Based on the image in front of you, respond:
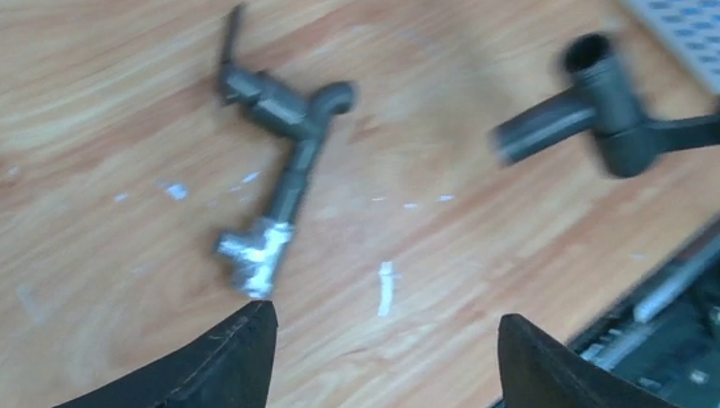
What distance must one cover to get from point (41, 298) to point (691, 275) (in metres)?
0.450

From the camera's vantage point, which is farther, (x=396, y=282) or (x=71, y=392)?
(x=396, y=282)

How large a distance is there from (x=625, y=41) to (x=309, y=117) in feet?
0.861

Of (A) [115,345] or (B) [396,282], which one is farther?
(B) [396,282]

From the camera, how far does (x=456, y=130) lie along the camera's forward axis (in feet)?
1.241

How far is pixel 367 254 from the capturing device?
35.4 centimetres

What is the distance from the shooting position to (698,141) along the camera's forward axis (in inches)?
9.07

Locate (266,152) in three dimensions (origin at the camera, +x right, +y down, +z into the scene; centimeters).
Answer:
(-5.4, -3.0, 33.8)

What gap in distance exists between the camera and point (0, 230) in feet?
0.966

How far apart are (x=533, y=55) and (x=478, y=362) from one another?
21.6 cm

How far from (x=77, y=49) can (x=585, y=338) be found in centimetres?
37.3

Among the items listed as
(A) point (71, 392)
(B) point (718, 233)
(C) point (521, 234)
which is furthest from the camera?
(B) point (718, 233)

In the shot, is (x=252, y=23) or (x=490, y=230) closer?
(x=252, y=23)

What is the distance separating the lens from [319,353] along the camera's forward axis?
34.1 cm

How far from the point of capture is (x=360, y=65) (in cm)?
36.0

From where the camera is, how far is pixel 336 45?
0.356m

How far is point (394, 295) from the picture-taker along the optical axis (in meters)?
0.358

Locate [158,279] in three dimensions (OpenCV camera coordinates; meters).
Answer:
(-0.110, 0.042, 0.316)

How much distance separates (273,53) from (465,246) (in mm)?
171

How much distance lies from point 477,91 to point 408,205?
9.3cm

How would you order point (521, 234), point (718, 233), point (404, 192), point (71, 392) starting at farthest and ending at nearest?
point (718, 233)
point (521, 234)
point (404, 192)
point (71, 392)

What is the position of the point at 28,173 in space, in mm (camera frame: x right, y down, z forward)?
(-170, -15, 300)

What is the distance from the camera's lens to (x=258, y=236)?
312 mm
